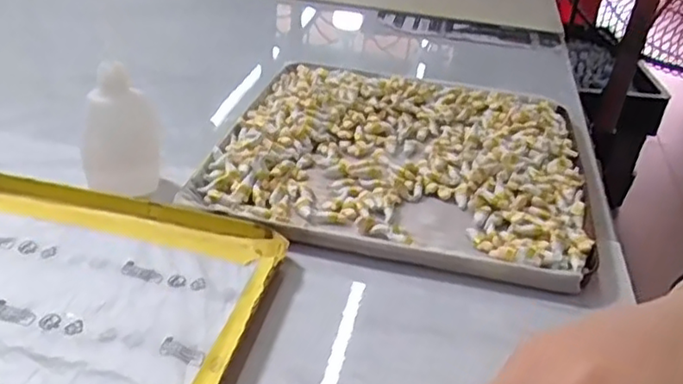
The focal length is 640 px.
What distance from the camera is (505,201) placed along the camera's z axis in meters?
0.394

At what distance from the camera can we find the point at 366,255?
0.349 metres

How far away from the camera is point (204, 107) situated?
497 mm

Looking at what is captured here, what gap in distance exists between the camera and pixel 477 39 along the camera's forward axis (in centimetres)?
66.0

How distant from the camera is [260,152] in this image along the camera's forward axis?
1.330 ft

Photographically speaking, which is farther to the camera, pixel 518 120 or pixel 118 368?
pixel 518 120

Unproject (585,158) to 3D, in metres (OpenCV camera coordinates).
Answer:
(0.169, -0.023, 0.442)

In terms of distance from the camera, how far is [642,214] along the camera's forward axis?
5.849ft

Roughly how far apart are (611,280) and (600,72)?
4.839 feet

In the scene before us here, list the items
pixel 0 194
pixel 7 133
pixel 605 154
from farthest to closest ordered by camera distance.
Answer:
pixel 605 154, pixel 7 133, pixel 0 194

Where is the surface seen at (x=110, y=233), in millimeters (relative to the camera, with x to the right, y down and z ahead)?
(-126, 23, 348)

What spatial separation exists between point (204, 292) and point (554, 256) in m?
0.186

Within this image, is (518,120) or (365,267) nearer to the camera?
(365,267)

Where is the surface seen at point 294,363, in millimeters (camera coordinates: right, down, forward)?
(-21, 78, 289)

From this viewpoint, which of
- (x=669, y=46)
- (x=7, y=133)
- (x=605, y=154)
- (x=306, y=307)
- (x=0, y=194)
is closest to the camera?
(x=306, y=307)

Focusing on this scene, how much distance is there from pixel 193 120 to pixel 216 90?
0.167 ft

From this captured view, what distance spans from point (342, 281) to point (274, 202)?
73 mm

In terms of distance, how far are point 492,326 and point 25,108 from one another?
368mm

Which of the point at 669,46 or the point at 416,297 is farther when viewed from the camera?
the point at 669,46

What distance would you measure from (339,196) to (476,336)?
124mm

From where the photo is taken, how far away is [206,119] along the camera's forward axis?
1.584ft

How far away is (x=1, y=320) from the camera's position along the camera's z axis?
292 mm

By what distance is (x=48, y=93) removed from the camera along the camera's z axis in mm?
484
